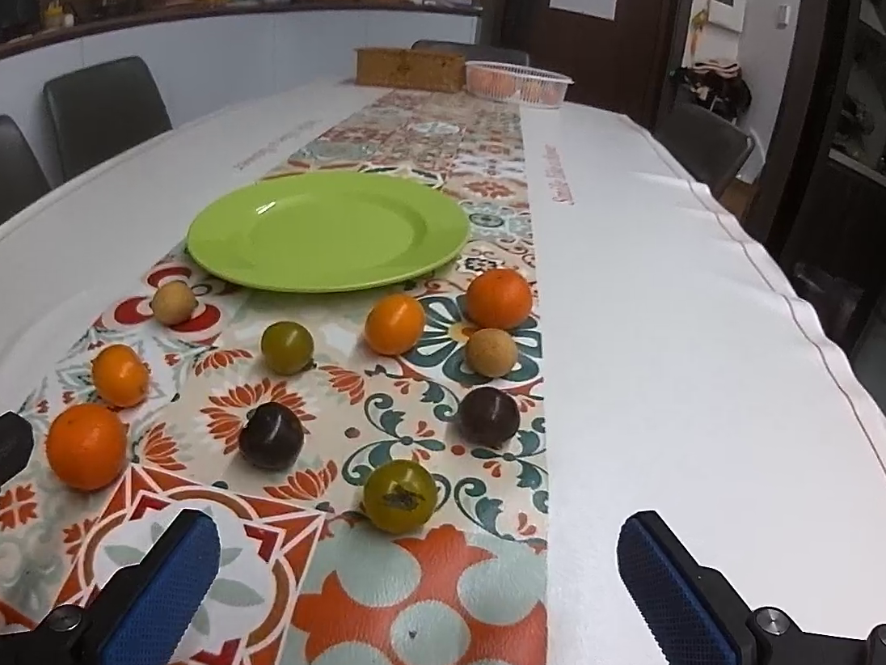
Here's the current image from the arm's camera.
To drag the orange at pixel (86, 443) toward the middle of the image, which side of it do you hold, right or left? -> right
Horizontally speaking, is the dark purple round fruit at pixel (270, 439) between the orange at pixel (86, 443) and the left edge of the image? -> no
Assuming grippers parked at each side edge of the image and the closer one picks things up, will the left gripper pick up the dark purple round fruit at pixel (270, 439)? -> yes
